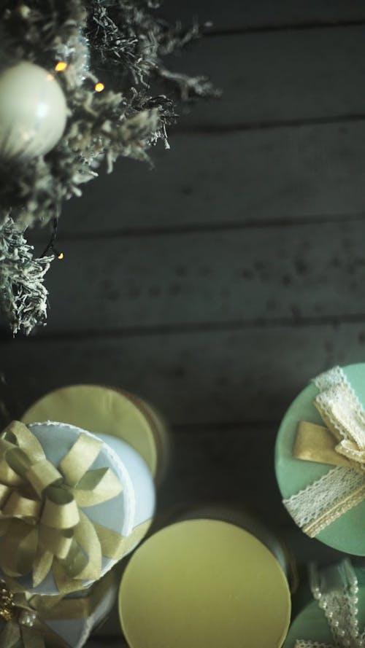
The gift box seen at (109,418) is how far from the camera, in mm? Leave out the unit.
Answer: 1123
